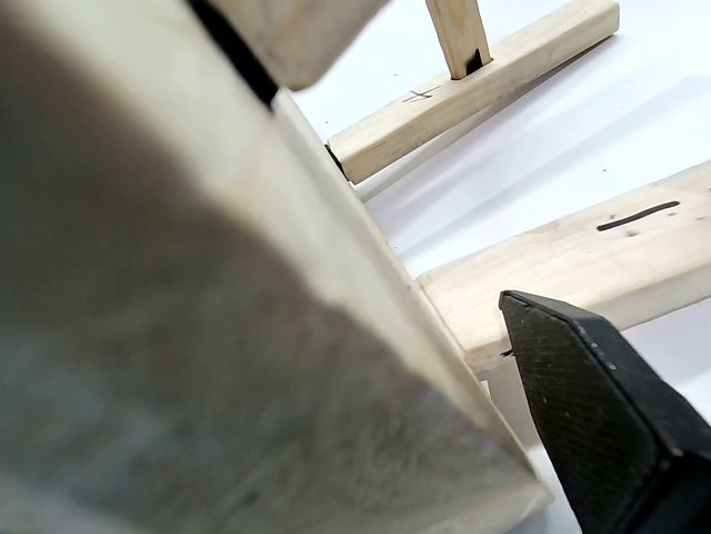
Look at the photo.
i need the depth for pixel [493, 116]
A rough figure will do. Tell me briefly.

The depth is 22 centimeters.

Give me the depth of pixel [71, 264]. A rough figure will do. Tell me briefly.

Somewhere near 4 centimeters.

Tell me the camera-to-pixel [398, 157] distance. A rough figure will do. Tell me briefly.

Estimated at 22 centimeters.

